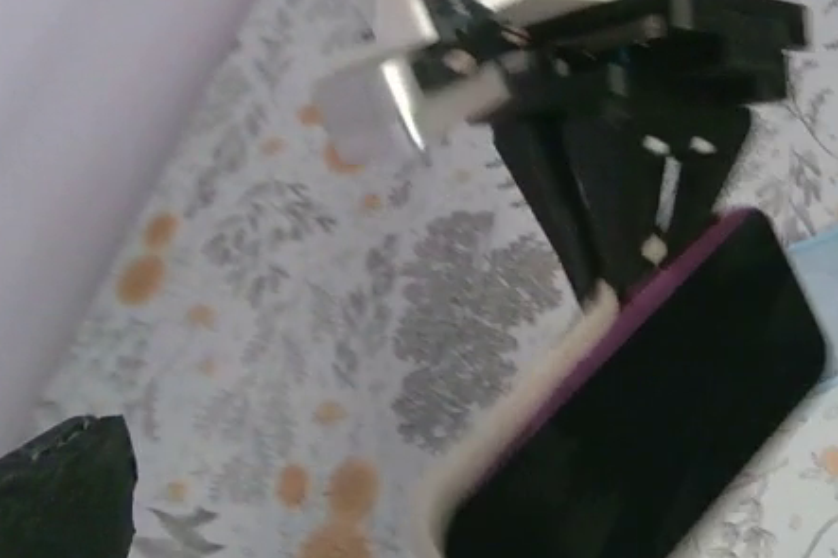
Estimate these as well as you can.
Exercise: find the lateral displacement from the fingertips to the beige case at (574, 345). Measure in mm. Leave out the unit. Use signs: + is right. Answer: 25
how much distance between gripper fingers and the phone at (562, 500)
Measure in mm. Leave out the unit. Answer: 133
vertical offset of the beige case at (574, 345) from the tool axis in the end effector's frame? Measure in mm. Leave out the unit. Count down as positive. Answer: 75
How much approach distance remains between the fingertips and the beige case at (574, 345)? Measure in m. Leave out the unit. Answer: 0.119
